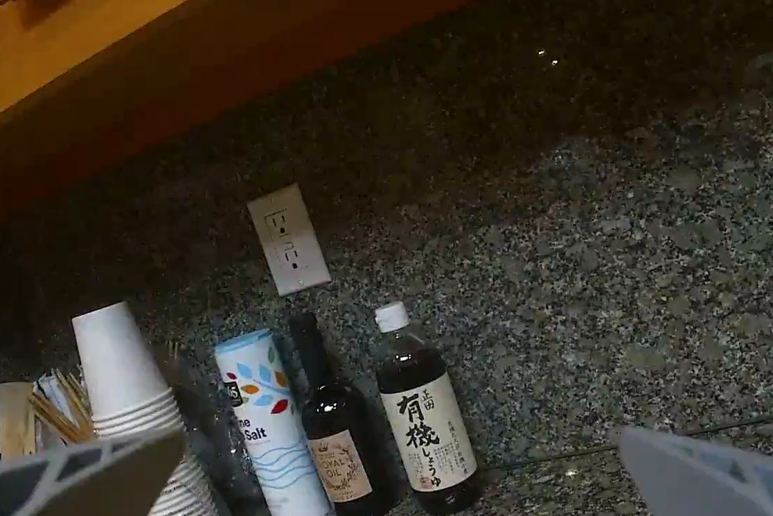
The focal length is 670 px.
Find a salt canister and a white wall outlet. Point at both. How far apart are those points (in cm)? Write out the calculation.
Salt canister: pixel (249, 361), depth ≈ 70.3 cm
White wall outlet: pixel (280, 218), depth ≈ 73.6 cm
Gap across the image ≈ 15.5 cm
Depth gap = 73.6 - 70.3 = 3.3 cm
Distance = sqrt(gap across the image^2 + depth gap^2) = sqrt(15.5^2 + 3.3^2) = 15.8 cm
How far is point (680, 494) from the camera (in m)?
0.093
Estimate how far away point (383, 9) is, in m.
0.566
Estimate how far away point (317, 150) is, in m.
0.707
